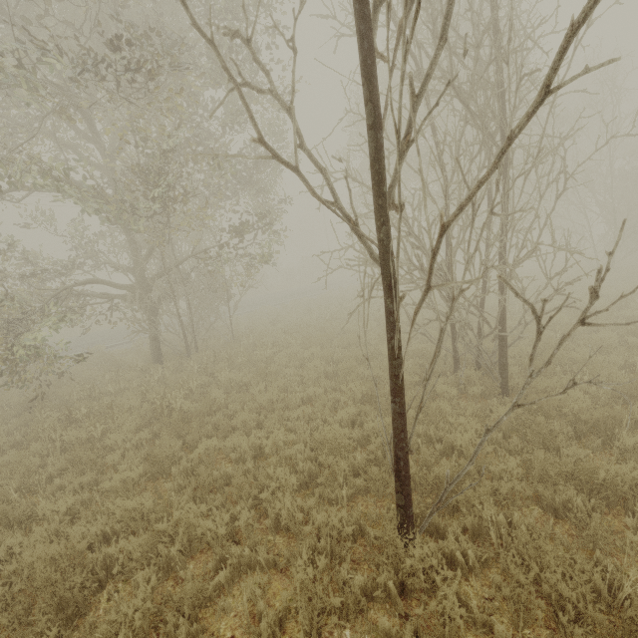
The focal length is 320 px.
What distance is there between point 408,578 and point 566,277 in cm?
1976

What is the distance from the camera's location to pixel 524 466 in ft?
15.0

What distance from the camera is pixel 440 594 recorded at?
9.27 feet

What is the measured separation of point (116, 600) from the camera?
3.74 metres

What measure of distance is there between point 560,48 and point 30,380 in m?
11.4

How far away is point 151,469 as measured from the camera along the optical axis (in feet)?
18.6

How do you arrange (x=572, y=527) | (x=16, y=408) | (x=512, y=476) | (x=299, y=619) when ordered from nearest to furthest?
1. (x=299, y=619)
2. (x=572, y=527)
3. (x=512, y=476)
4. (x=16, y=408)

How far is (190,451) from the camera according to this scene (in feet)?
21.7

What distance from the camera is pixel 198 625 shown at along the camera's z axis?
3229 millimetres

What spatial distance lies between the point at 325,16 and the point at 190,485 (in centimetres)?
1010

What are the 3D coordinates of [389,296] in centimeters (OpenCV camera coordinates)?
(66, -21, 299)

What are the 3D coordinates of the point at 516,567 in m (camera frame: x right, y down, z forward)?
(2.03, 2.56, 3.28)

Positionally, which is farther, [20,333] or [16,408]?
[16,408]

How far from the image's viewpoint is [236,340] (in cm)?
1373

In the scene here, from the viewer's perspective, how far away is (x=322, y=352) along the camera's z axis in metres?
10.4

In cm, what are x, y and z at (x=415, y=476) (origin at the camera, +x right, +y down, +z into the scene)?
(142, 231, 470)

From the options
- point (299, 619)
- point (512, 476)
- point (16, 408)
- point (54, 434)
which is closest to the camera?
point (299, 619)

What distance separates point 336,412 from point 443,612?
15.1 feet

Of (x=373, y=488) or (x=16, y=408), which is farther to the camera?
(x=16, y=408)

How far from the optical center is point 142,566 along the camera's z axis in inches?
164

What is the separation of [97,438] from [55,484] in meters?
1.22

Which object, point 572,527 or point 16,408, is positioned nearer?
point 572,527

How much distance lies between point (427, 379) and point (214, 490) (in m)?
4.15
